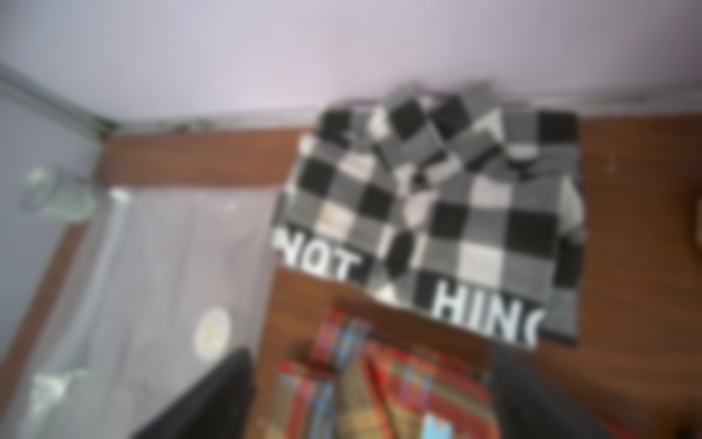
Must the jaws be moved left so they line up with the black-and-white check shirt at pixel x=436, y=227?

no

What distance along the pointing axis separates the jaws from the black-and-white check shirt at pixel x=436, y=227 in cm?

16.9 centimetres

